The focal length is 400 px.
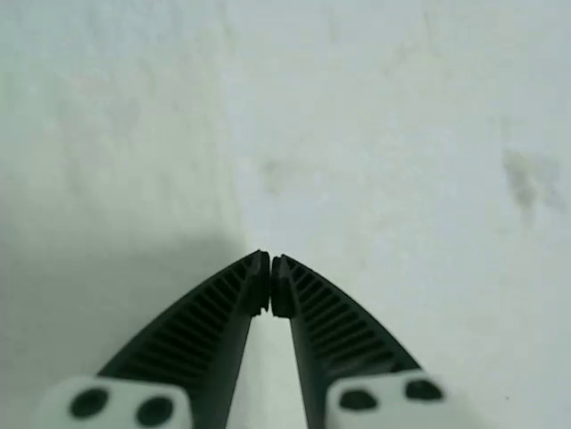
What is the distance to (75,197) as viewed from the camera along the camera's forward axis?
0.418ft

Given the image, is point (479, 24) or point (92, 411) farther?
point (479, 24)

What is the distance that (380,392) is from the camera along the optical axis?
0.258 feet

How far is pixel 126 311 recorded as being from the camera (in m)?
0.13

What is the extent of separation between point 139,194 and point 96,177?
0.01 m

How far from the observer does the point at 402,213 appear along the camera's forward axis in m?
0.16

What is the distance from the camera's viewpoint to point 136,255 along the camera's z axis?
0.13 m

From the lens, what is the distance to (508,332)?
0.18 metres

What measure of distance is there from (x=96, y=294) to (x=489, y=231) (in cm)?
15.9

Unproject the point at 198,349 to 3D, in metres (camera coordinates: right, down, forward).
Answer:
(-0.022, 0.031, 0.091)

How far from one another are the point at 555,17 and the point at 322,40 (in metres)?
0.12

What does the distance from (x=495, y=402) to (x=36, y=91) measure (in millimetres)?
214

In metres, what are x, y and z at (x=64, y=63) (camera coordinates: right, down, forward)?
(-0.072, -0.048, 0.127)

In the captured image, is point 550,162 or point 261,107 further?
point 550,162

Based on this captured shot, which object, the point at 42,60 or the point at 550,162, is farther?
the point at 550,162

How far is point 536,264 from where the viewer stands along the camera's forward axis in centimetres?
18.6

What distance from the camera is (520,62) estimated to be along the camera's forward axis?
0.609 feet

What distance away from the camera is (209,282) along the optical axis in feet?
0.36

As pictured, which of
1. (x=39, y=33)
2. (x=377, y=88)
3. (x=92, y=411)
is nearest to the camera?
(x=92, y=411)

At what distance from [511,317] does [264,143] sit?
0.442 ft

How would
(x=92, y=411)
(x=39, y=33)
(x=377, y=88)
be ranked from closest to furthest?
1. (x=92, y=411)
2. (x=39, y=33)
3. (x=377, y=88)

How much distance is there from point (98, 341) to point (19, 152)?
62 mm

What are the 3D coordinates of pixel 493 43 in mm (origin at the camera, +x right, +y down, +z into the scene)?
(88, -75, 178)
